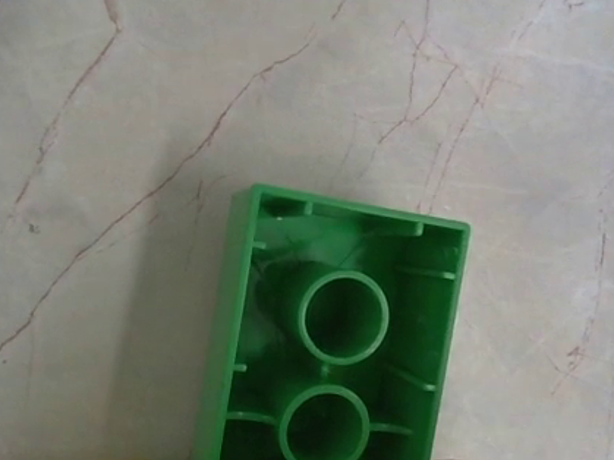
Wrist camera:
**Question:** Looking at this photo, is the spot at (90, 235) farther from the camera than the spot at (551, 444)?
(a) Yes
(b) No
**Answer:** (b)

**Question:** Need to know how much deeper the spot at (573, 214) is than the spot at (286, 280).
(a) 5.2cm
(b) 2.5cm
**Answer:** (b)

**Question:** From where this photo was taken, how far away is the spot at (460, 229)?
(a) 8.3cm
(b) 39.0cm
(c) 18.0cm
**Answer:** (a)

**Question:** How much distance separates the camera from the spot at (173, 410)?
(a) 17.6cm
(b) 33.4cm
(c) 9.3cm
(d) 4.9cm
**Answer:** (c)

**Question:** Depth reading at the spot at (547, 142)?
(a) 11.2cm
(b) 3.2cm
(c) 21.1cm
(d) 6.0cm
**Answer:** (a)

